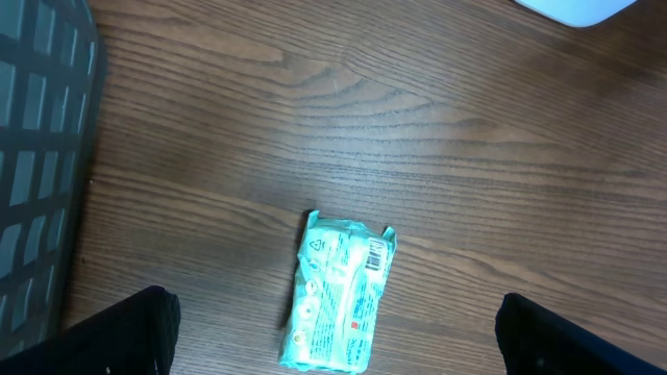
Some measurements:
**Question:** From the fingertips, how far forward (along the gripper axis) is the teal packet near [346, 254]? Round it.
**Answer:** Looks like 15 cm.

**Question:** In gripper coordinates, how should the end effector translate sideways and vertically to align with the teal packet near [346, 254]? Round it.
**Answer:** Move the gripper 1 cm right and 9 cm down.

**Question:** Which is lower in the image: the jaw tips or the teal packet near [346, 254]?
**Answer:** In the image, the jaw tips appear lower than the teal packet near [346, 254].

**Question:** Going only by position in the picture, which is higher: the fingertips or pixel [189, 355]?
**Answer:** In the picture, the fingertips appear higher than pixel [189, 355].

